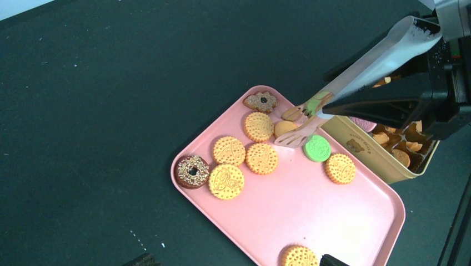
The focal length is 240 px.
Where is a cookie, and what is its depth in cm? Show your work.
Location: (284, 128)
Edge pixels: (274, 132), (293, 122)
Apparent size = √((293 − 274)² + (132 − 122)²) = 21 px
True size ≈ 3.1 cm
Depth = focal length × true size ÷ apparent size = 240 × 3.1 ÷ 21 = 35.4 cm
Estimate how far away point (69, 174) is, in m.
0.297
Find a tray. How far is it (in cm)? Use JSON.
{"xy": [355, 221], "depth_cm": 34.8}
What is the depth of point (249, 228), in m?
0.313
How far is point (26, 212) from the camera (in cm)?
27.3
